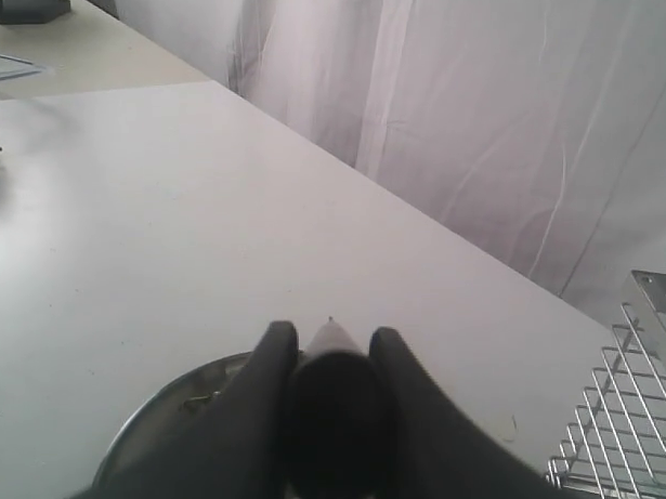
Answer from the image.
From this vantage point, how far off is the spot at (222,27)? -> 126.1 centimeters.
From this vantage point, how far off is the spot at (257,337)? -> 51.9 centimeters.
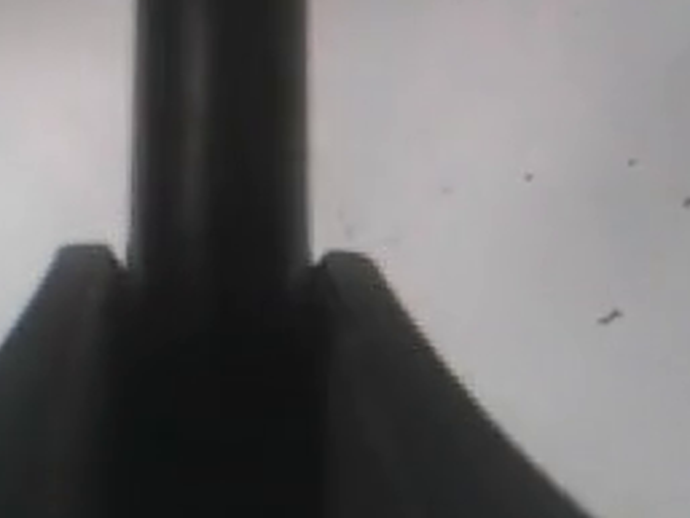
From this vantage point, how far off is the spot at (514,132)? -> 16.6 centimeters.
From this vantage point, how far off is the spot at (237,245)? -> 10.9 centimeters.
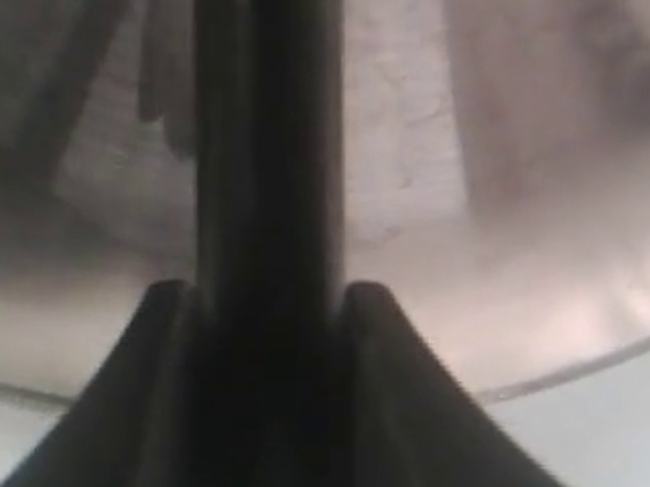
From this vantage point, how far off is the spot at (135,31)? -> 12.4 centimeters.
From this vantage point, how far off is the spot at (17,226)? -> 13.3 centimeters.
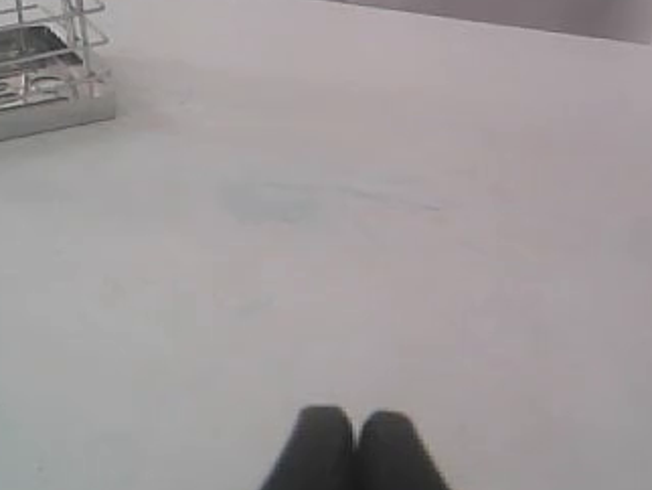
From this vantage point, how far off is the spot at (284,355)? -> 39.7 centimeters.
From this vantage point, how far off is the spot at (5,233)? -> 44.7 centimeters.
